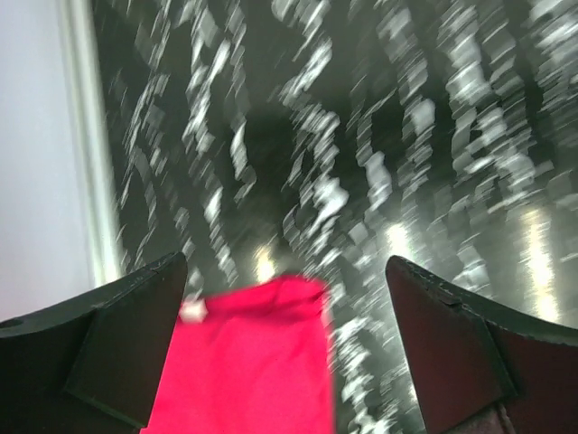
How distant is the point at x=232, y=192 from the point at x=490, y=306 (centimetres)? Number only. 31.5
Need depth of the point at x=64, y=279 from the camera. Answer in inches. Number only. 14.9
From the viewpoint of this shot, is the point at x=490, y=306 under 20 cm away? yes
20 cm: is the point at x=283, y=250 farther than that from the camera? yes
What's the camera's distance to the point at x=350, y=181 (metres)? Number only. 0.375
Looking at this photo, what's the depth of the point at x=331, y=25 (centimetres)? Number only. 37.7
